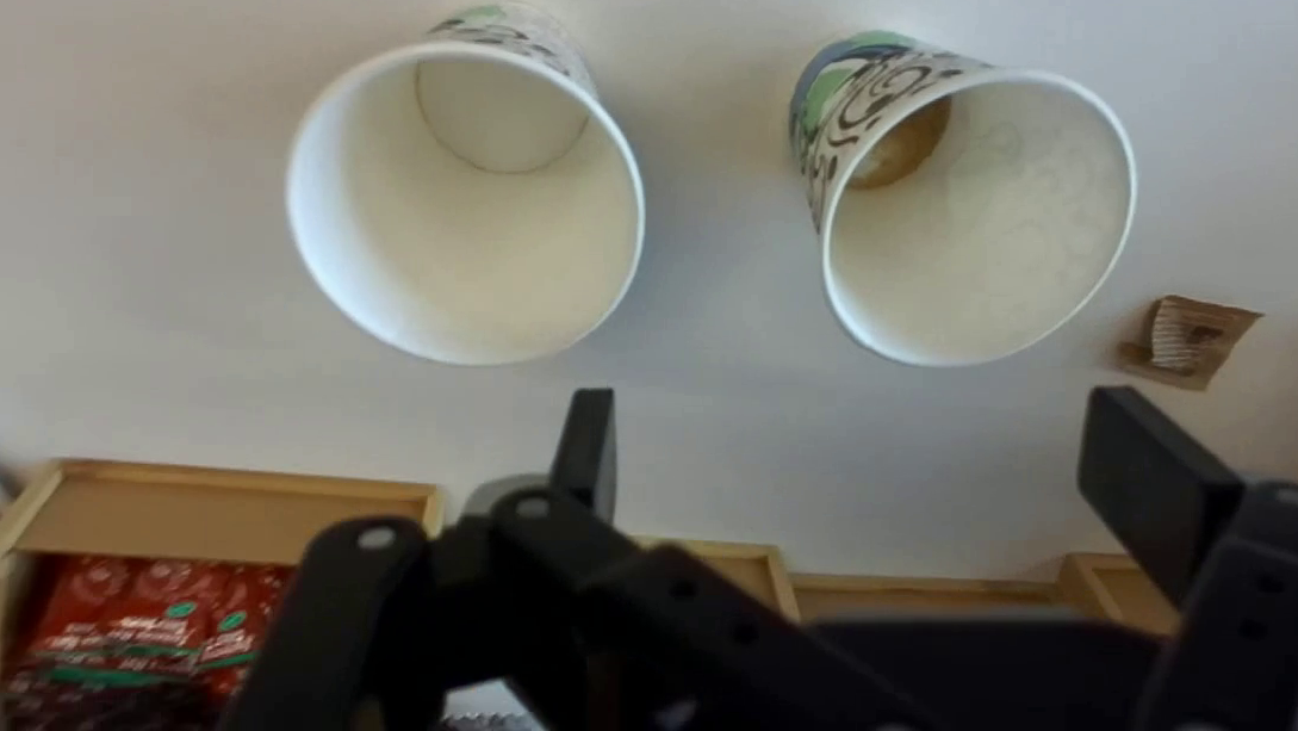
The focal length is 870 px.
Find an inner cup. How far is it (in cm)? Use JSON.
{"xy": [967, 249], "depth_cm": 28.8}
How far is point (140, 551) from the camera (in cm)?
35.4
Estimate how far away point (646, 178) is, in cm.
34.4
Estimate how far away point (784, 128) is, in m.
0.34
